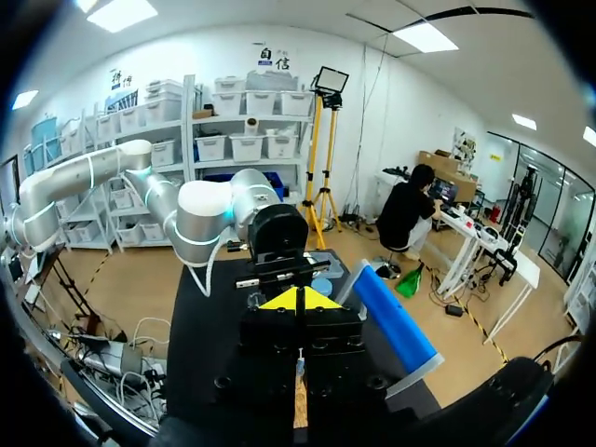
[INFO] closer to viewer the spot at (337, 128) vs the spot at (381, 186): The spot at (337, 128)
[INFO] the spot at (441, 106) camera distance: 8 ft
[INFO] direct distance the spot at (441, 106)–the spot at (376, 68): 5 ft
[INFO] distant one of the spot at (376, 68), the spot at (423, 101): The spot at (423, 101)
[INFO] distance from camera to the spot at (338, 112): 7 ft
